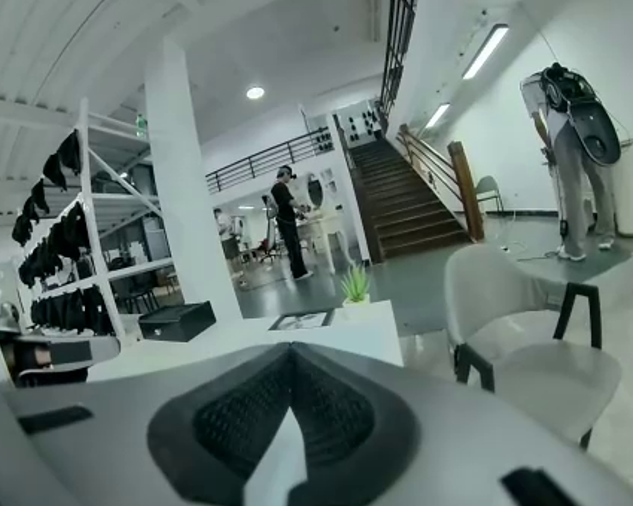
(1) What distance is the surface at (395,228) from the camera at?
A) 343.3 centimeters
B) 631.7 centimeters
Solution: A
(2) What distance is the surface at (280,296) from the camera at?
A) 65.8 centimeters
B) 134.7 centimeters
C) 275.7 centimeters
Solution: C
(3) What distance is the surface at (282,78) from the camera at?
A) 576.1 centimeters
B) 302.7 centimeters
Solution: A
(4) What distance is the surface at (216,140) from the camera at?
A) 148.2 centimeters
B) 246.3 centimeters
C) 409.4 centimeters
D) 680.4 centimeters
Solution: D
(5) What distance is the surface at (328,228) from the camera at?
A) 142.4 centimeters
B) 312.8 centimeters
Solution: B
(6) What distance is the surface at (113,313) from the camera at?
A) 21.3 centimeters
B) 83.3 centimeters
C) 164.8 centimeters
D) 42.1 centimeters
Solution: B
